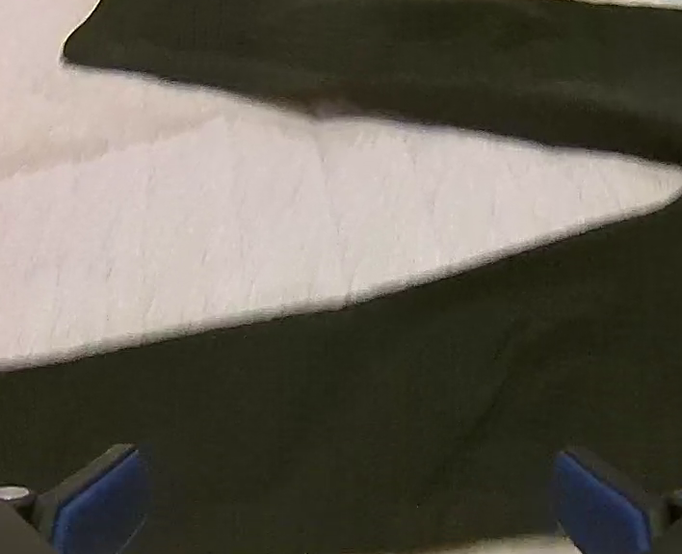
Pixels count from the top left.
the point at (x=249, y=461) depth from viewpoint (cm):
42.6
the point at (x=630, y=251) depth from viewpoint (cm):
48.8
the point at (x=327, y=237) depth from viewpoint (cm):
51.8
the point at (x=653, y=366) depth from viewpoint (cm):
44.0
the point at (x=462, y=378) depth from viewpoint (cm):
44.7
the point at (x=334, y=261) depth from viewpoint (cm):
50.7
